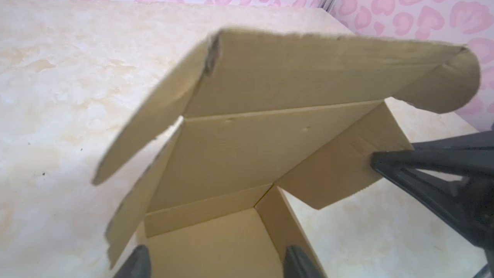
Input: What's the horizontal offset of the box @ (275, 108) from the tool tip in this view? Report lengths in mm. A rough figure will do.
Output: right by 29
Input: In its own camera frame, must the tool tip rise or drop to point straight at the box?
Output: up
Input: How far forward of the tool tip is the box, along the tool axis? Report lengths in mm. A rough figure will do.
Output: 54
